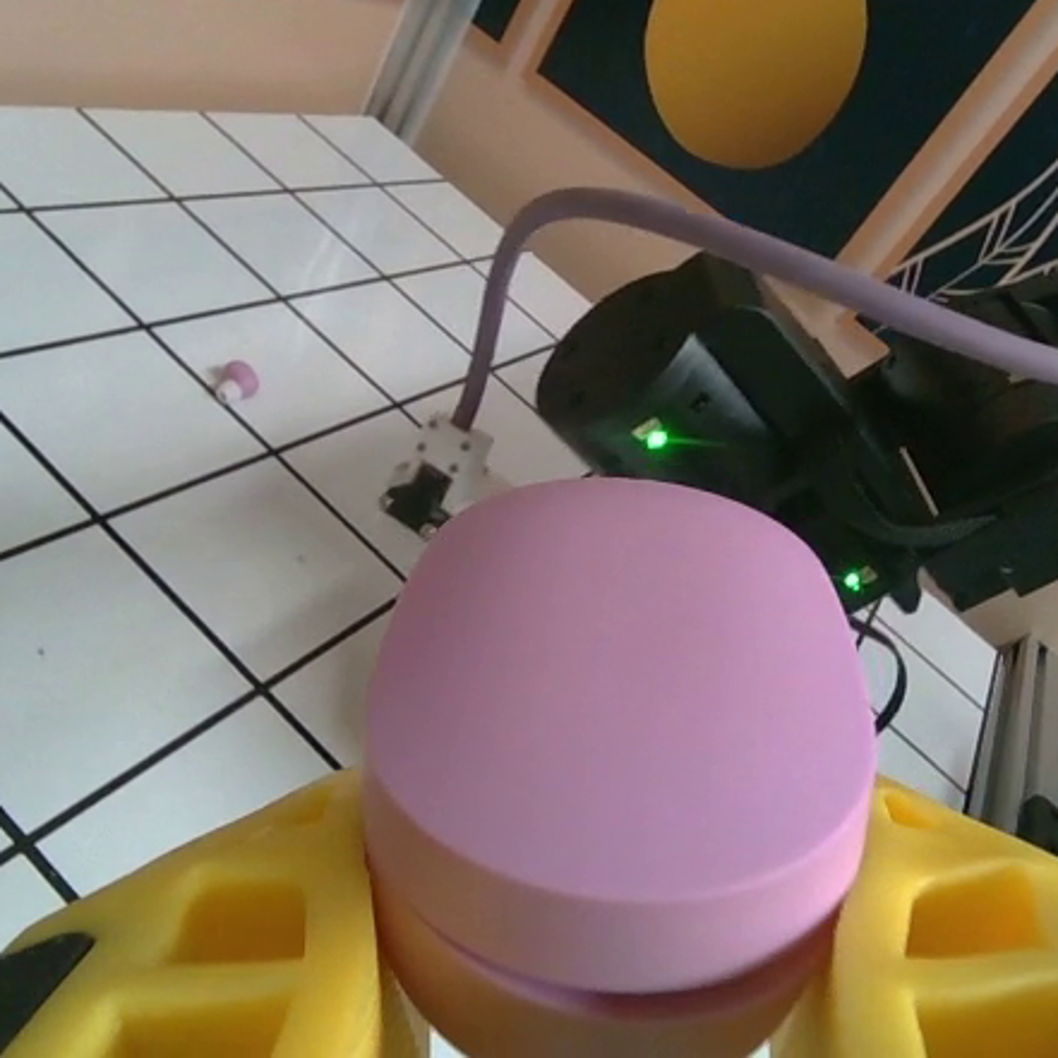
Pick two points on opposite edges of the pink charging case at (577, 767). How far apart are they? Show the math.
True size ~ 3.6 cm
Edge pixels: (365, 767), (874, 767)
Size in pixels = 874 - 365 = 509 px
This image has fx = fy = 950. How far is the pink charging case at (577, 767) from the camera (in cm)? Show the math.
Depth = focal length * true size / size in pixels = 950 * 3.6 / 509 = 6.7 cm
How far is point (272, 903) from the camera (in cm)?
6.9
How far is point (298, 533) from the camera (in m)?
0.44
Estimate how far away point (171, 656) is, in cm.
36.2
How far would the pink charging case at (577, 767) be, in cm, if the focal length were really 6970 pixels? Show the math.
Depth = focal length * true size / size in pixels = 6970 * 3.6 / 509 = 49.3 cm
